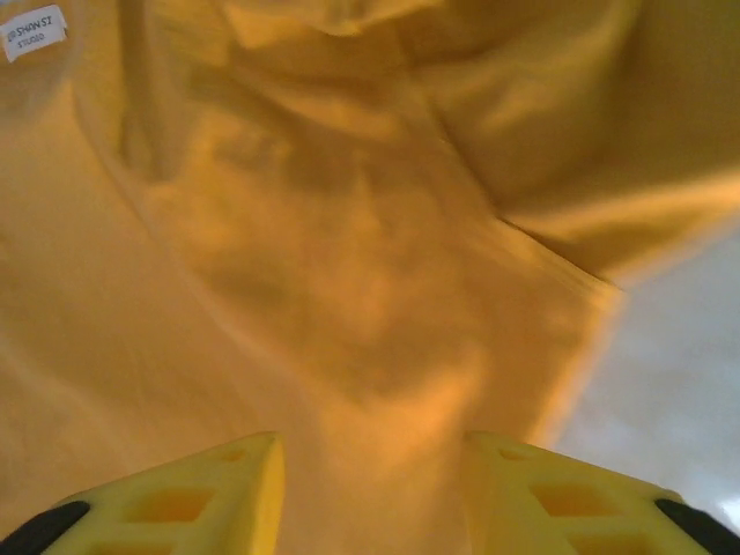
Would a rule saying the gripper must be to the left of the rumpled sleeve @ [578, 116], in the camera's view, be satisfied?
A) yes
B) no
A
In the camera image, which one lacks the other on its left side: the white neck label @ [34, 30] or the rumpled sleeve @ [578, 116]?
A) the white neck label
B) the rumpled sleeve
A
